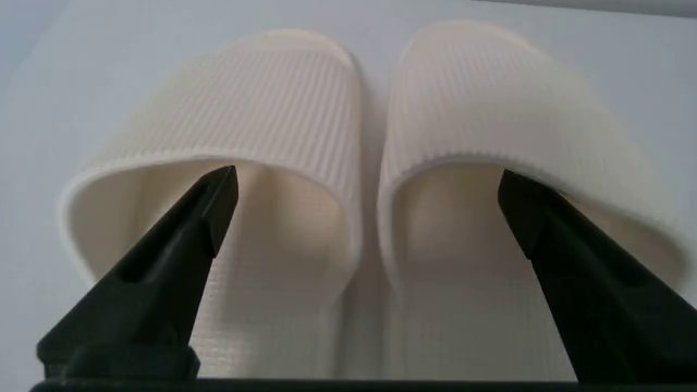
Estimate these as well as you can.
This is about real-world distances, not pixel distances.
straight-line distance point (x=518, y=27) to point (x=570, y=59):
0.041m
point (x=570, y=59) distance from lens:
0.213m
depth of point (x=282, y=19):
0.215m
